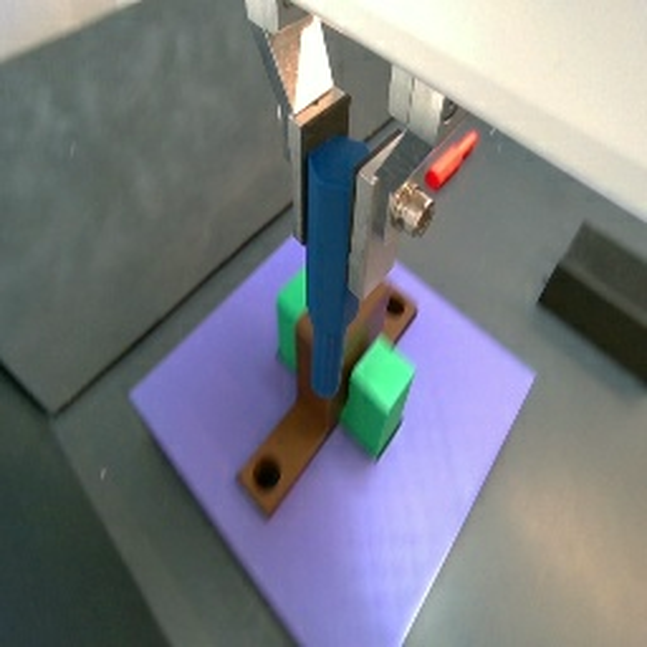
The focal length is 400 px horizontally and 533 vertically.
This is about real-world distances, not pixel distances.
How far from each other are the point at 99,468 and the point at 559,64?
14.60 inches

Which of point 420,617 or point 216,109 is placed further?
point 216,109

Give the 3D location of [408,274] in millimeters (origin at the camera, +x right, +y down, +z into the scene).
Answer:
(85, -36, 367)

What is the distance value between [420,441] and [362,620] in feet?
0.331

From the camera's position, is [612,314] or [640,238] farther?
[640,238]

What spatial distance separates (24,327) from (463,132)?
0.561m

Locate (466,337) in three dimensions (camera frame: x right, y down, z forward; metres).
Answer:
(0.128, 0.007, 0.335)

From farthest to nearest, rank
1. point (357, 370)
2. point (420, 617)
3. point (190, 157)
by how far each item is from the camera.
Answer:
point (190, 157) > point (420, 617) > point (357, 370)

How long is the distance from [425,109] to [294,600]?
224 millimetres

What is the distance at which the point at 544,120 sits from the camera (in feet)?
0.203

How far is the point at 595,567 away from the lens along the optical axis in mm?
302

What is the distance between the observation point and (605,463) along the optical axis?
1.117 feet

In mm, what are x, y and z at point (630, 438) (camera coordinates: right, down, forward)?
(282, 76, 352)

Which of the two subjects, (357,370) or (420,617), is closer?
(357,370)

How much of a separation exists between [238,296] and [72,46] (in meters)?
0.226

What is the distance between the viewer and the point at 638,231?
0.479m

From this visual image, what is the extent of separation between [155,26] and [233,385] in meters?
0.286

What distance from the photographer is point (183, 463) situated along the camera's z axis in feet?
0.918

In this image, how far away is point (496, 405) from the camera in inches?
12.01

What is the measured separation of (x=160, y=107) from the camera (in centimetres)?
39.4

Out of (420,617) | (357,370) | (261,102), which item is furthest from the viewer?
(261,102)

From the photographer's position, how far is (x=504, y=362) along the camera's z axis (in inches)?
12.73

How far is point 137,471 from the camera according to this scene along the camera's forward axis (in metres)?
0.331
